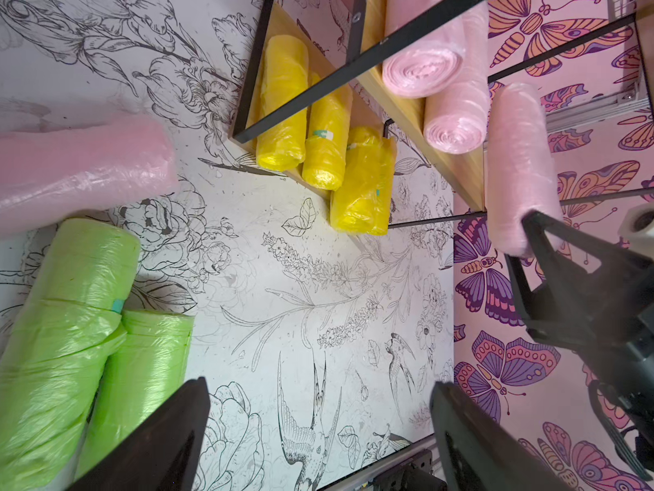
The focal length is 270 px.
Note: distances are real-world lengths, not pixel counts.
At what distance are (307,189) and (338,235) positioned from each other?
8.5cm

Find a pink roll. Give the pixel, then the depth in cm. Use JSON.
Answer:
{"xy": [53, 174], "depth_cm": 16.5}

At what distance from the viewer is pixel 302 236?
369 mm

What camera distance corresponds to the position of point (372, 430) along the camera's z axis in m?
0.451

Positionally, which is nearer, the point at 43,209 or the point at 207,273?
the point at 43,209

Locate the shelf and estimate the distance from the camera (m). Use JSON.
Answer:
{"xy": [452, 178], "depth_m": 0.309}

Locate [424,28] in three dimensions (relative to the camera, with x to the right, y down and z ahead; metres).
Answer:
(0.056, -0.117, 0.158)

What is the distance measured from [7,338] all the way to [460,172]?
409mm

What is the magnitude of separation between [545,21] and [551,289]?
576 millimetres

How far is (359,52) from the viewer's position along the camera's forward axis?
0.601ft

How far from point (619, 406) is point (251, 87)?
42.3cm

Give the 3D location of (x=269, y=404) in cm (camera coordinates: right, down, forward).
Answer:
(-6.5, 16.9, 31.5)

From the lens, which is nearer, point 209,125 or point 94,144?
point 94,144

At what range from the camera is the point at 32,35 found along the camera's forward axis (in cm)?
19.2

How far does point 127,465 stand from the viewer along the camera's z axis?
2.33 inches

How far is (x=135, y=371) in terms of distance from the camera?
0.190m

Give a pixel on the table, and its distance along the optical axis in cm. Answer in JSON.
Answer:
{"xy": [282, 276], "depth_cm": 34.0}

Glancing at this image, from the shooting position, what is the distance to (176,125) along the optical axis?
0.857 ft

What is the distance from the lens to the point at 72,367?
6.36 inches
